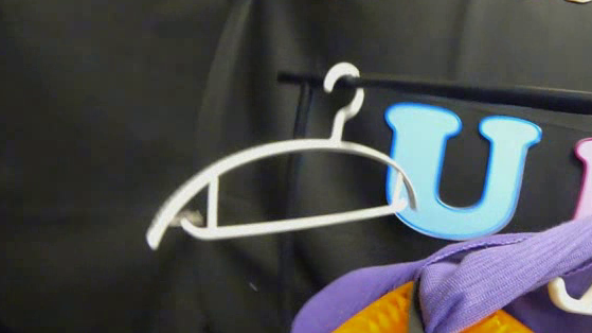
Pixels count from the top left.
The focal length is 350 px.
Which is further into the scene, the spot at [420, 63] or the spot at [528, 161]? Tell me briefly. The spot at [420, 63].
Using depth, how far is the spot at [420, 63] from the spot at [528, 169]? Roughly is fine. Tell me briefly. Around 0.34 meters.
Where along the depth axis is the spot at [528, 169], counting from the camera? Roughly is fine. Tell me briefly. Estimated at 0.53 meters.
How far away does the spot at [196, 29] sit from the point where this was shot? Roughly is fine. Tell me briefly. It's about 0.84 meters away.
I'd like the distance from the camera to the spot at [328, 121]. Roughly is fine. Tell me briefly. Around 0.75 meters.
